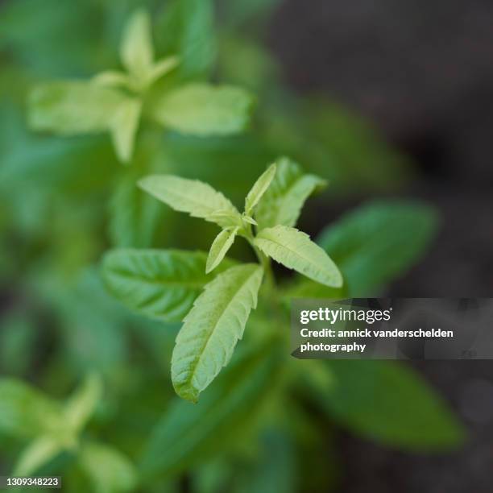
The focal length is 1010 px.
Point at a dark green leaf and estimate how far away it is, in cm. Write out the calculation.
Pixel: (391, 406)
Endpoints: (328, 369), (463, 438)
Size in the image = sqrt((463 - 328)^2 + (438 - 369)^2) = 152 px
True size: about 5.7 cm
Distance from the camera = focal length * true size / size in the image = 1010 * 5.7 / 152 = 37.9 cm
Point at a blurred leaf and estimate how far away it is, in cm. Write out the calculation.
Pixel: (211, 415)
Endpoints: (143, 474), (277, 355)
Size in the image = sqrt((277 - 143)^2 + (474 - 355)^2) = 179 px
True size: about 5.8 cm
Distance from the camera = focal length * true size / size in the image = 1010 * 5.8 / 179 = 32.7 cm
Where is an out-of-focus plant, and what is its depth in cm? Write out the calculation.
Pixel: (137, 99)
Endpoints: (31, 99), (251, 97)
Size in the image = sqrt((251 - 31)^2 + (99 - 97)^2) = 220 px
True size: about 7.1 cm
Distance from the camera = focal length * true size / size in the image = 1010 * 7.1 / 220 = 32.6 cm
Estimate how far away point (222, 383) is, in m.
0.328
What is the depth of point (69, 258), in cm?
48.9
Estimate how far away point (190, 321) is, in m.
0.260
